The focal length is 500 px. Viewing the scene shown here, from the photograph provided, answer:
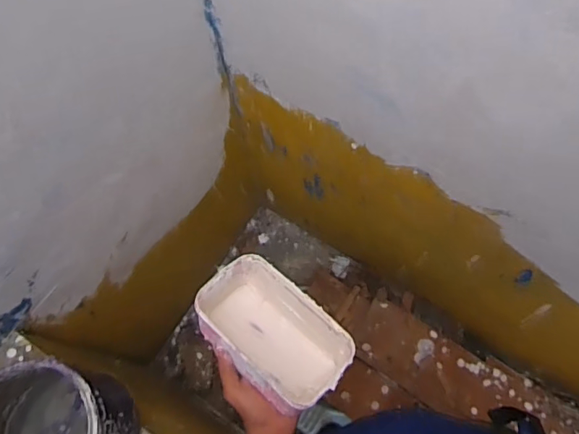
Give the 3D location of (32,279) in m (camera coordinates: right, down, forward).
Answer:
(-0.426, 0.104, 0.836)

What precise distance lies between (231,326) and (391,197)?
60.0 centimetres

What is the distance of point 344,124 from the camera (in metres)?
0.96

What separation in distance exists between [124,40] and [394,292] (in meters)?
1.11

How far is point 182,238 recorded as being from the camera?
1.35 metres

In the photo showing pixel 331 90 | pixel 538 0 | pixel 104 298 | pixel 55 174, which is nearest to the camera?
pixel 538 0

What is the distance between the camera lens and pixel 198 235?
1.41 metres

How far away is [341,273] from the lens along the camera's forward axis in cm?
162.7

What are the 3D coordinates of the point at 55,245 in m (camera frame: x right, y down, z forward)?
(-0.391, 0.048, 0.841)

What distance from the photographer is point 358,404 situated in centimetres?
146.0

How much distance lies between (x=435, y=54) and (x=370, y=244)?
34.52 inches

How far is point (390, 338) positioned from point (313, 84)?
0.88 metres

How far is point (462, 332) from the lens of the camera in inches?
60.42

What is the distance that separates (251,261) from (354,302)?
92.8cm

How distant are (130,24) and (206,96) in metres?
0.31

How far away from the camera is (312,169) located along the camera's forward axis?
1.23 m

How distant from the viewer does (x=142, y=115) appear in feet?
2.85

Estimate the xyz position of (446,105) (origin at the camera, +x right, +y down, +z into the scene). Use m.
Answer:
(0.228, -0.161, 0.731)

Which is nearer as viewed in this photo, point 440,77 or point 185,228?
point 440,77

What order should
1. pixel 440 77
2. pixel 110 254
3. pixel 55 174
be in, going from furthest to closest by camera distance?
pixel 110 254 → pixel 55 174 → pixel 440 77

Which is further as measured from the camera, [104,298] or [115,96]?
[104,298]

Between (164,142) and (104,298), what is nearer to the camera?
(164,142)

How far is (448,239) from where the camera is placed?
1.15 meters
